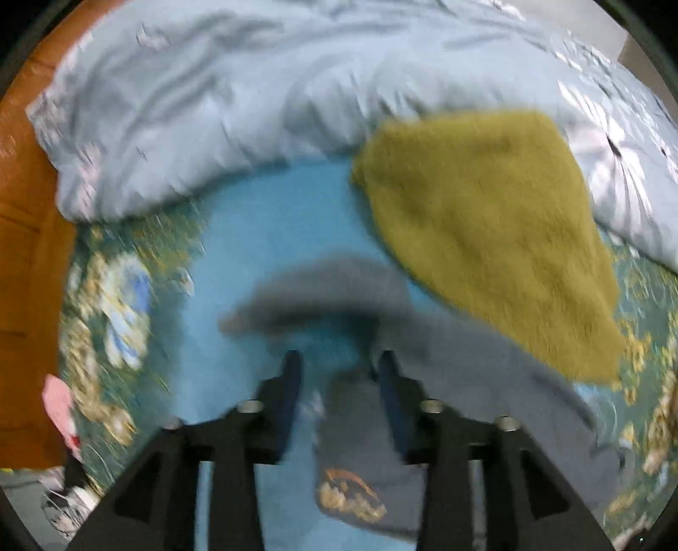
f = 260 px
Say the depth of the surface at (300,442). 21.0 cm.
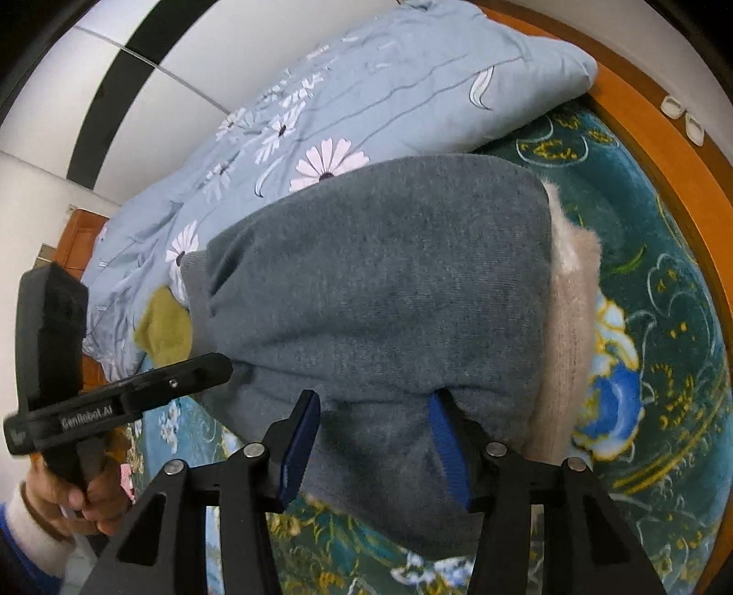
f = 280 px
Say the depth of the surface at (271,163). 43.7 cm.
